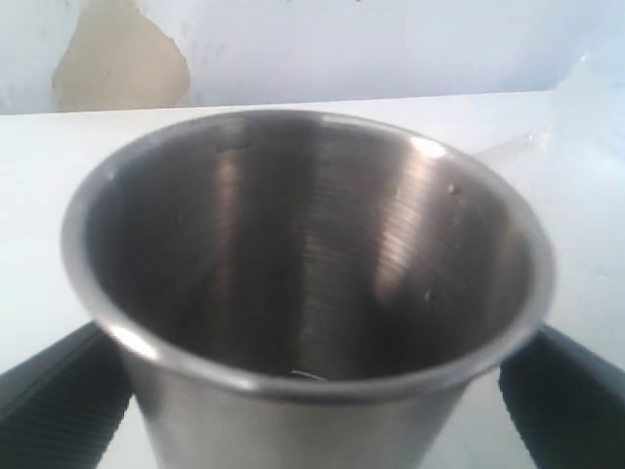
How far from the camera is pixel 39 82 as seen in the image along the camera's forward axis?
0.41 metres

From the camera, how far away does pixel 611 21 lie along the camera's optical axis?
635 millimetres

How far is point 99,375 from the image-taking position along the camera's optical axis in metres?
0.10

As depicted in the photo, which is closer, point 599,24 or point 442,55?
point 442,55

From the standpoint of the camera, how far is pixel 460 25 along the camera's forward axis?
544 millimetres

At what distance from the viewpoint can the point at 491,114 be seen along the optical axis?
0.54 m

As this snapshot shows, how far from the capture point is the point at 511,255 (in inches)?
4.48

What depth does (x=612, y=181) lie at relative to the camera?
0.43 metres

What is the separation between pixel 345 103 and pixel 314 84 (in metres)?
0.04

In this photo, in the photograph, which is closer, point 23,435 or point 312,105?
point 23,435

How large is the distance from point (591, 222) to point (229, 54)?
340 millimetres

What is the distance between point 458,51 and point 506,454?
47.6 centimetres

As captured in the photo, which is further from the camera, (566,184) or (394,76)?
(394,76)

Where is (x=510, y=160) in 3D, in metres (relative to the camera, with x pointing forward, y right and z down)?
(0.440, 0.181, -0.048)

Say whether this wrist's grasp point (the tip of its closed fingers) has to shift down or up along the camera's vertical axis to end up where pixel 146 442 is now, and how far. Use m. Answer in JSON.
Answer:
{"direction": "down", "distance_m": 0.056}

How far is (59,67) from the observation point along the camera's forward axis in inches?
15.97

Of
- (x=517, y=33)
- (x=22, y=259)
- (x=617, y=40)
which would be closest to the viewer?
(x=22, y=259)

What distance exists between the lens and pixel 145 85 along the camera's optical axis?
1.445ft

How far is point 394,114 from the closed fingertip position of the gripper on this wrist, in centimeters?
42.0

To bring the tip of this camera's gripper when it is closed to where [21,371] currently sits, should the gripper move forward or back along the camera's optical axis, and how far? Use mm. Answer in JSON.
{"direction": "back", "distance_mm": 34}

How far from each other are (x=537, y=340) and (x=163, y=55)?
16.23 inches

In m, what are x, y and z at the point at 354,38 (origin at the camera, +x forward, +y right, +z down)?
(0.500, 0.046, -0.181)

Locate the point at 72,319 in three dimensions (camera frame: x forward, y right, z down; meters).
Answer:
(0.234, -0.115, 0.052)

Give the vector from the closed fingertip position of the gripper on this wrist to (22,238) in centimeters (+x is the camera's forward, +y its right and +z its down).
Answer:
(16.1, -16.8, -1.7)

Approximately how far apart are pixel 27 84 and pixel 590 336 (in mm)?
445

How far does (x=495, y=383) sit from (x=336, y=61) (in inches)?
14.67

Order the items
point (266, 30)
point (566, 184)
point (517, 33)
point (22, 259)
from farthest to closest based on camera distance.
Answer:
point (517, 33) → point (266, 30) → point (566, 184) → point (22, 259)
